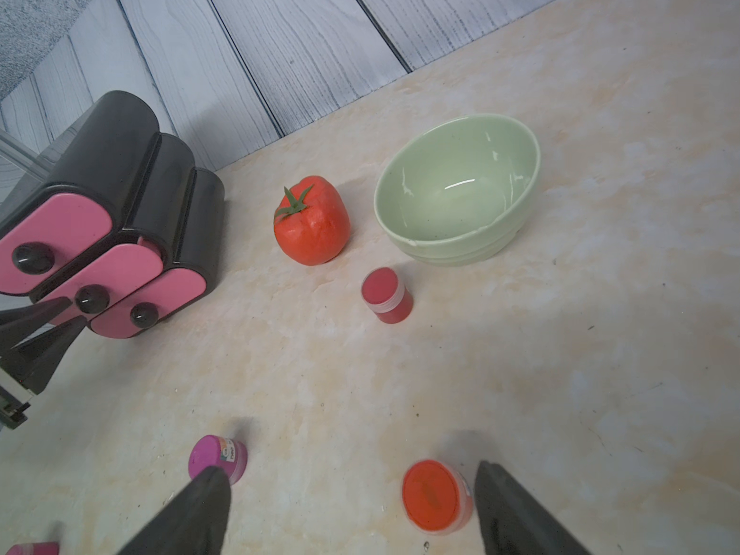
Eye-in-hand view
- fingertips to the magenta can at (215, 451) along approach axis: 10.4 cm
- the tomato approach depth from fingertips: 21.9 cm
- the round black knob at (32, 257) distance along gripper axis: 22.6 cm
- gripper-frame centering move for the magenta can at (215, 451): 10.8 cm to the left / 12.7 cm down
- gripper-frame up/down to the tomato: 1.0 cm up
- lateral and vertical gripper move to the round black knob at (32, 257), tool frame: 31.7 cm to the left / 2.6 cm down
